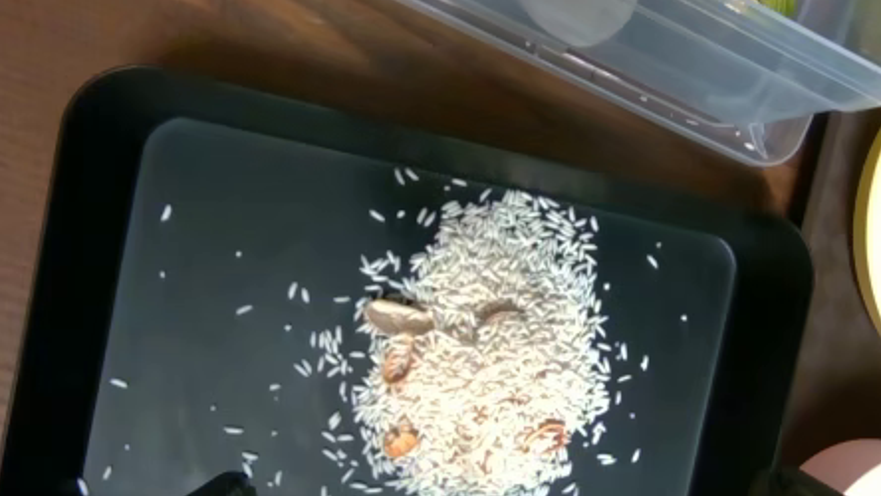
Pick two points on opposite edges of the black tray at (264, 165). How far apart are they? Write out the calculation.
Physical size: about 27.2 cm
Edge pixels: (28, 326), (767, 464)
Apparent size = sqrt((767 - 28)^2 + (464 - 326)^2) = 752 px
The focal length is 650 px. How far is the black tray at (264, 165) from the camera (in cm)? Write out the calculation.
Depth = focal length * physical size / apparent size = 650 * 27.2 / 752 = 23.5 cm
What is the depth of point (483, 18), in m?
0.26
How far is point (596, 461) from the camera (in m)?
0.28
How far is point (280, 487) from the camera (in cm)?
25.7
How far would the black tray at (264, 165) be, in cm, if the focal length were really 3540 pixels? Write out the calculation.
Depth = focal length * physical size / apparent size = 3540 * 27.2 / 752 = 128.0 cm
